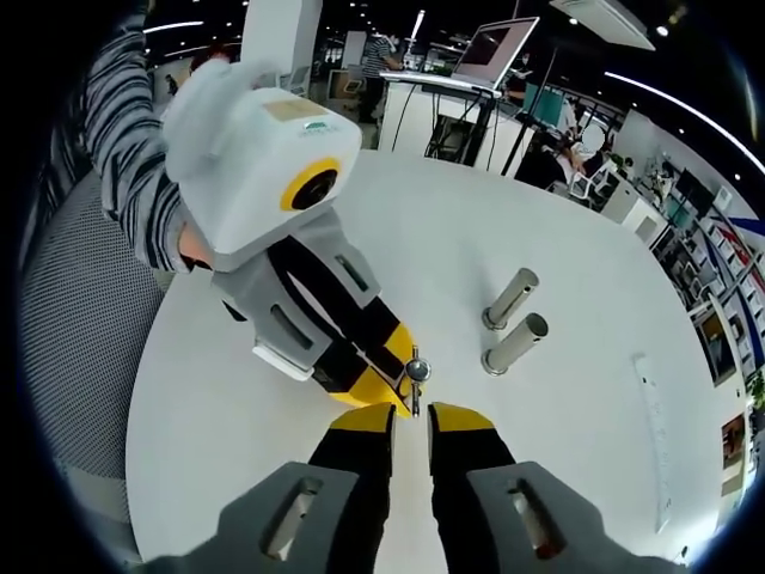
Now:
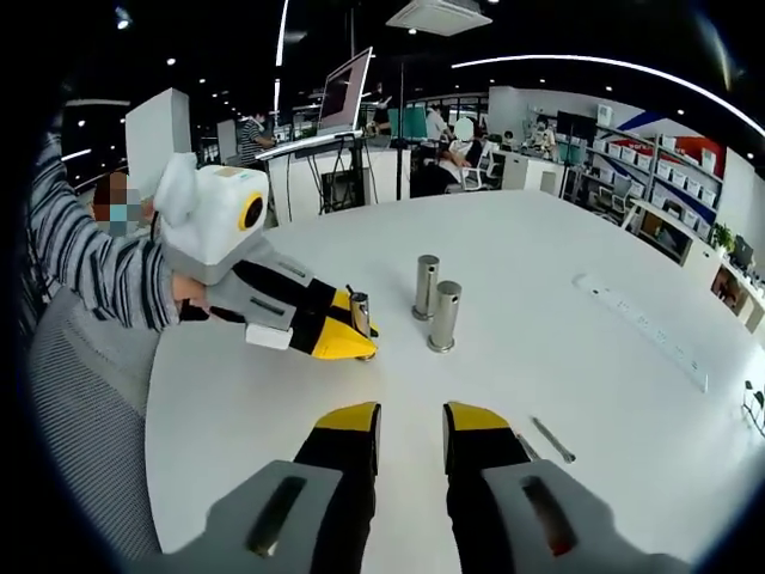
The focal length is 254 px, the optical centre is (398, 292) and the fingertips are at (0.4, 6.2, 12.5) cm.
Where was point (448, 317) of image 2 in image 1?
[519, 349]
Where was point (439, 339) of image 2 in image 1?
[496, 359]
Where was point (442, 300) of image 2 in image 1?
[524, 333]
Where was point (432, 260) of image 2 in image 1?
[532, 278]
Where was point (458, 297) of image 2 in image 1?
[540, 338]
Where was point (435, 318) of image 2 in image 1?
[506, 340]
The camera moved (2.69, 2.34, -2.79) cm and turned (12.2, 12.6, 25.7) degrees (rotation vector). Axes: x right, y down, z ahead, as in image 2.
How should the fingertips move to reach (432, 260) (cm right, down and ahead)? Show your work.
Same point in image 1: (532, 278)
Lens distortion: too large to triangulate
Depth ≈ 23.0 cm
Right of the camera = (x − centre x) × depth ÷ focal length = (432 − 398) × 23.0 ÷ 254 = 3.1 cm
Down from the camera = (y − centre y) × depth ÷ focal length = (260 − 292) × 23.0 ÷ 254 = -2.9 cm
From the fingertips = (right, down, depth) − fingertips = (3.1, -2.9, 23.0) − (0.4, 6.2, 12.5) = (2.7, -9.1, 10.5) cm
Would closing now pinch that exact spot? no
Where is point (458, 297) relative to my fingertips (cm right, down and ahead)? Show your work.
Same point in image 1: (540, 338)
Lens distortion: large, but it has little effect on this depth
Without the rotation = (540, 338) rotated by (-12.2, -12.6, -25.7) degrees = (495, 336)
Parallax in y = 336 − 297 = 39 px
Pixels from centre = 336 − 292 = 44 px
Depth = (focal length × move down − pixels from centre × move ahead) ÷ parallax = (254 × 2.34 − 44 × (-2.79)) ÷ 39 = (594.36 − (-122.76)) ÷ 39 = 717.12 ÷ 39 = 18.4 cm
Right of the camera ≈ 4.5 cm
Down from the camera ≈ 0.3 cm
From the fingertips = (right, down, depth) − fingertips = (4.5, 0.3, 18.4) − (0.4, 6.2, 12.5) = (4.1, -5.9, 5.9) cm
Would closing now pinch that exact spot? no
